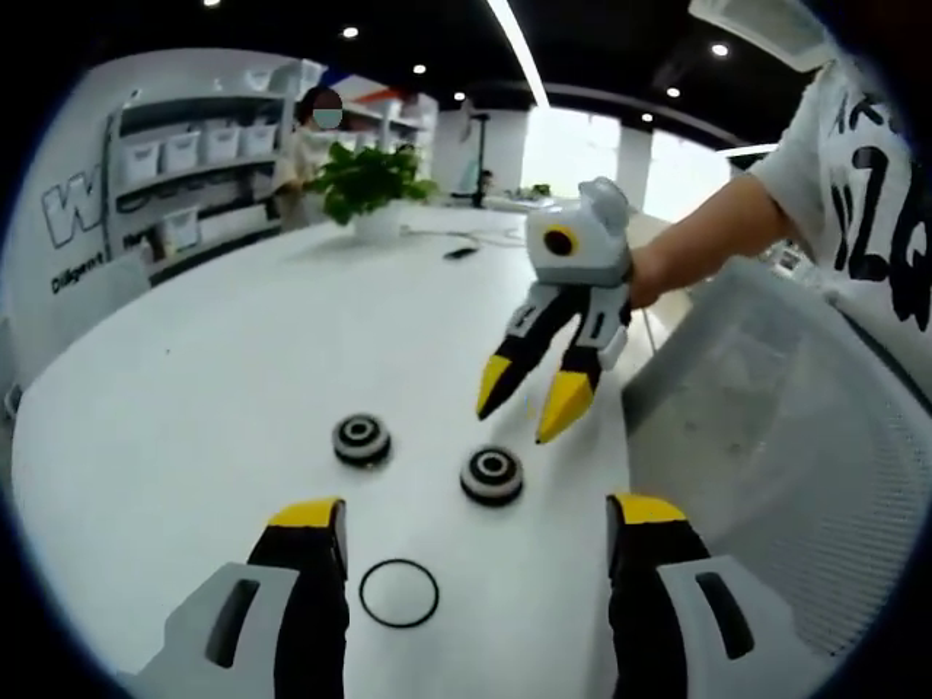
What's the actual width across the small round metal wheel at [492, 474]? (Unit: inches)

1.5 inches

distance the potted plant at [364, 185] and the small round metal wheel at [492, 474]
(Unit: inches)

30.2 inches

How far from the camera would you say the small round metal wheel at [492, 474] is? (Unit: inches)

7.3 inches

